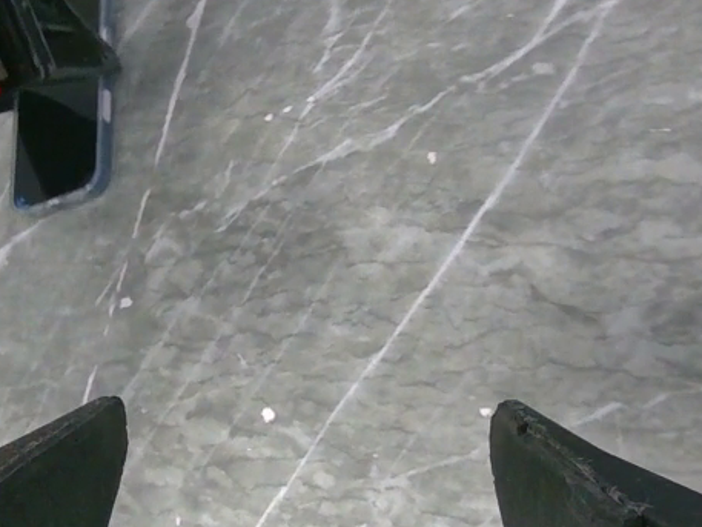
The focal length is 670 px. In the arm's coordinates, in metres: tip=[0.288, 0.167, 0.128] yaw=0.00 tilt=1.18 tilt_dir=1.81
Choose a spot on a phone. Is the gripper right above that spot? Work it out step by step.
Phone: at (60, 109)
Spot straight below the gripper: (480, 448)
Error right in the picture: about -0.241 m
Error up in the picture: about 0.209 m
Picture right, in the arm's axes = (cos(yaw), sin(yaw)) = (cos(0.00), sin(0.00)) = (1.000, 0.000)
Picture up, in the arm's axes = (-sin(yaw), cos(yaw)) = (0.000, 1.000)
Move = error right * picture right + error up * picture up = -0.241 * (1.000, 0.000) + 0.209 * (0.000, 1.000) = (-0.241, 0.209) m
Target = tip + move = (0.288, 0.167) + (-0.241, 0.209) = (0.047, 0.376) m
Distance to move = sqrt((-0.241)^2 + 0.209^2) = 0.319 m
Lined up (within 0.02 m)? 0.319 >= 0.02, so no
